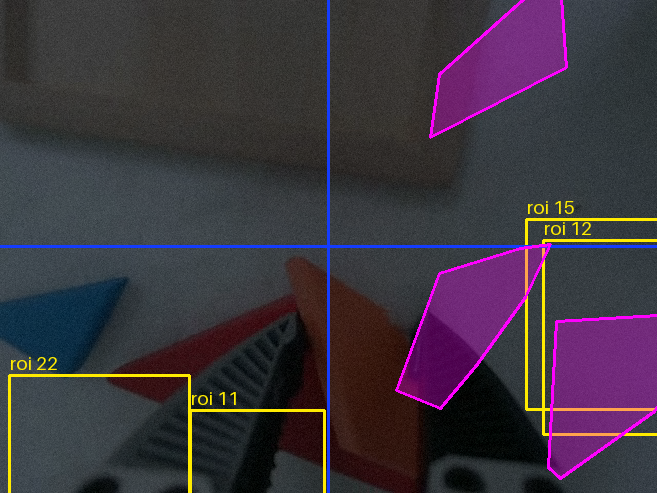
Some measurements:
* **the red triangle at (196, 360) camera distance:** 13 centimetres
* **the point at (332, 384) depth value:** 11 centimetres
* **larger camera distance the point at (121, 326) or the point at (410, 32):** the point at (121, 326)
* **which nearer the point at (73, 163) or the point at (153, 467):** the point at (153, 467)
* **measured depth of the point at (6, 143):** 12 centimetres
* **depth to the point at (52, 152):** 12 centimetres
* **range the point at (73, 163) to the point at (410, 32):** 9 centimetres
